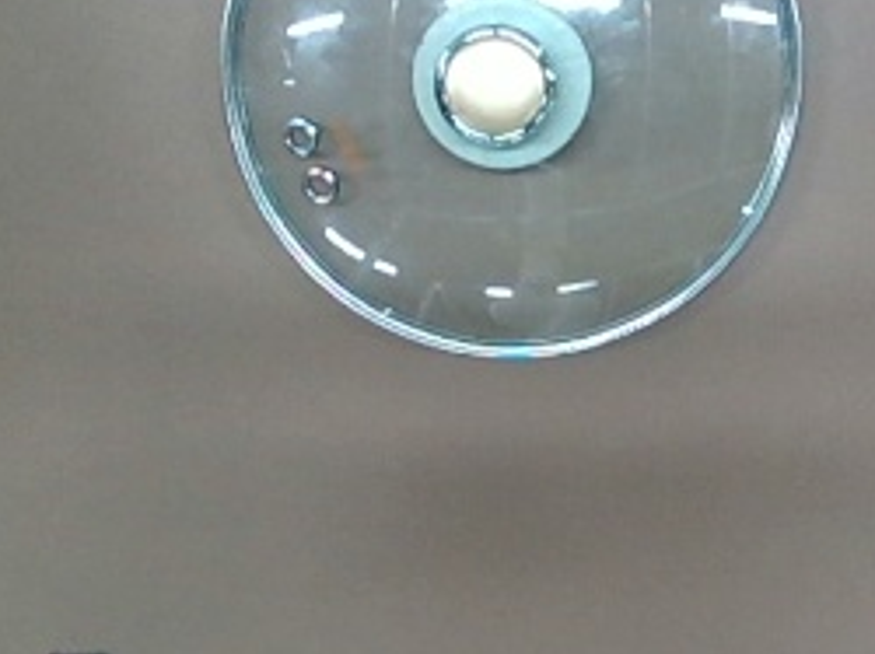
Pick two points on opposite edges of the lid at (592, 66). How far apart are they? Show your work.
Real size ≈ 23.8 cm
Opposite edges: (225, 66), (799, 66)
Size in the image = 799 - 225 = 574 px
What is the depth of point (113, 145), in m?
0.572
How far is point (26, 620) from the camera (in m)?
0.598
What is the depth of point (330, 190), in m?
0.571
